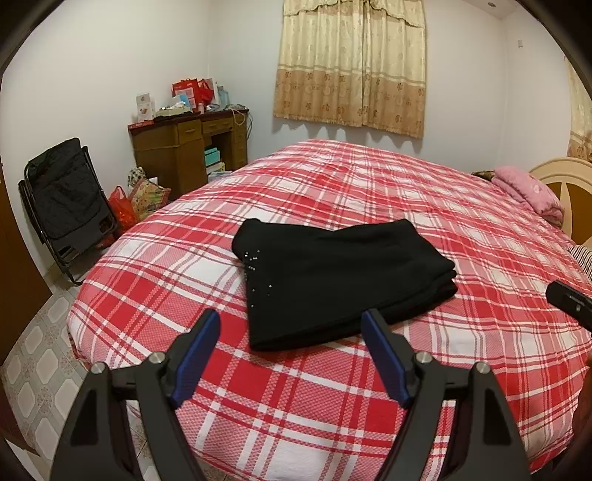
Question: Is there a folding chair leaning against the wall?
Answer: Yes, a folding chair is leaning against the wall on the left.

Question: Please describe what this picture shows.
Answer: The picture shows a bedroom in which gripper fingers are positioned before a bed with a checked cover and a folded garment on it, with a desk, a folding chair and a curtained window in the background.

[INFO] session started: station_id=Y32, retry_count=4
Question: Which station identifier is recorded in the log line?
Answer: The recorded station identifier is Y32.

Question: How much distance separates the camera from the spot at (245, 111)? A rough figure will do. Write numbers in words.
Answer: Seven feet

Question: Depth-wise, which is further back, the plaid bed at (463, 229) or the spot at (181, 74)?
Answer: The spot at (181, 74)

Question: Okay, the spot at (342, 132) versus the spot at (187, 174): which one's closer to the camera?
Answer: The spot at (187, 174)

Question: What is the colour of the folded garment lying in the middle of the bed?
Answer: Black

Question: how far away is the spot at (345, 115) from the camera in this shot
A rough figure will do. Write numbers in words.
Answer: Six feet

